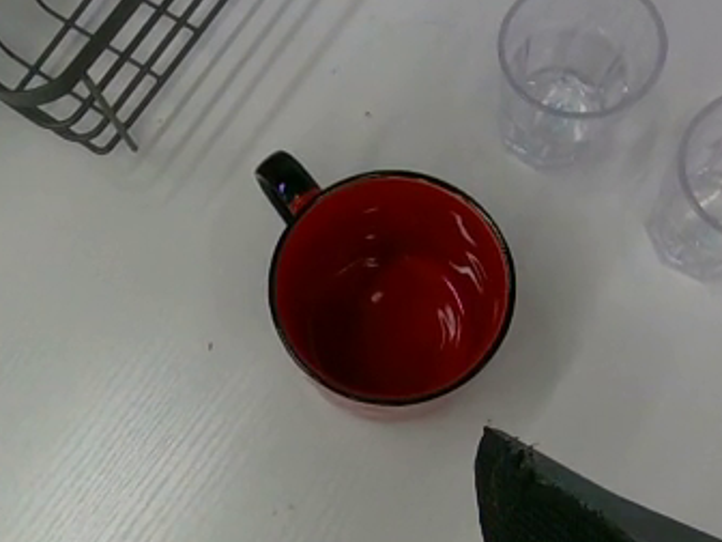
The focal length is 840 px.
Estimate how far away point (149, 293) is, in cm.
40.8
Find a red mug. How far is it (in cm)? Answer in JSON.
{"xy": [394, 291], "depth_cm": 38.3}
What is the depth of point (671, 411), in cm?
35.7
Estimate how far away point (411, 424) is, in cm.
37.4
